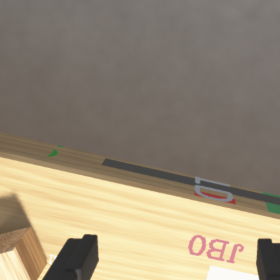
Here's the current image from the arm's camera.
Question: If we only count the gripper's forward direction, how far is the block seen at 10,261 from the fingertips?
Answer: Looks like 3.2 cm.

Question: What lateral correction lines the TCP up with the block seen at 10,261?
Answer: Maybe 8.2 cm to the left.

